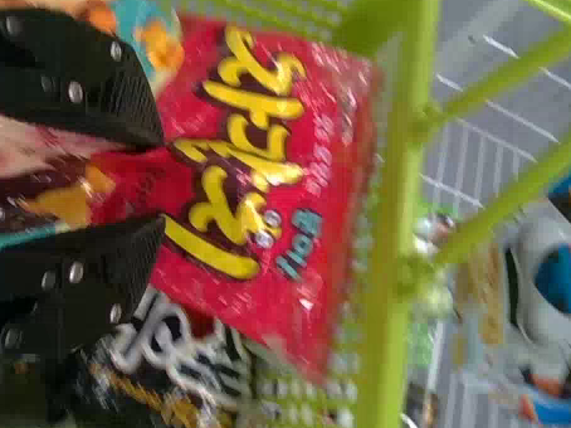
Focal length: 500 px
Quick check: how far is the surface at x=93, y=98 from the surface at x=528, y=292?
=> 14.5 in.
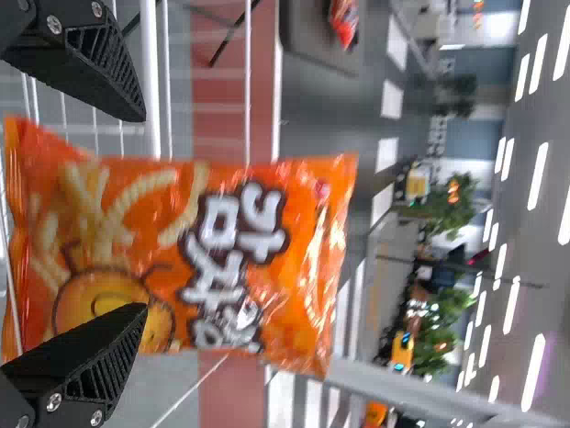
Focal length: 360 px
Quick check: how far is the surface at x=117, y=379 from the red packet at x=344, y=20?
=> 47.5 in.
